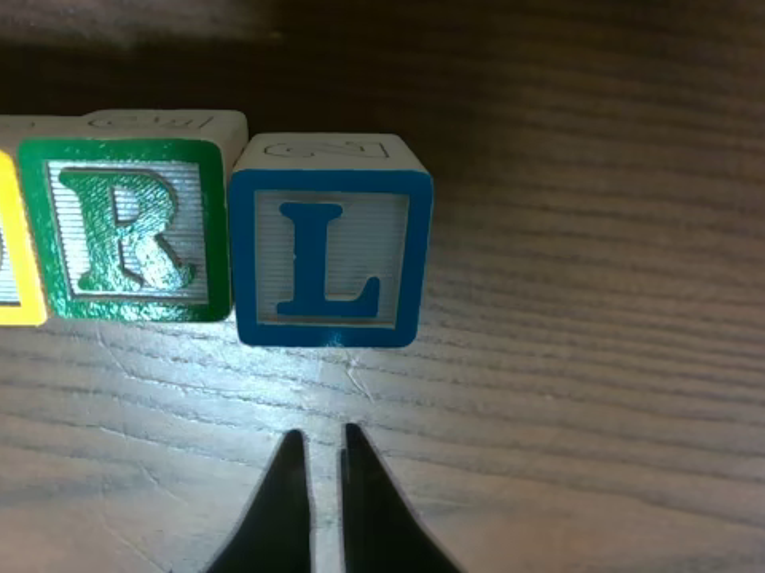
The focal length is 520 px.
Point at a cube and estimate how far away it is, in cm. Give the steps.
Position in the image: (332, 190)
Endpoints: (233, 240), (427, 240)
Apparent size = 427 - 233 = 194 px
Physical size ≈ 3.0 cm
Depth = focal length * physical size / apparent size = 520 * 3.0 / 194 = 8.0 cm
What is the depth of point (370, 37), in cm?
9.4
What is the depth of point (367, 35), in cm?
9.4
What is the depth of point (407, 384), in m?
0.13
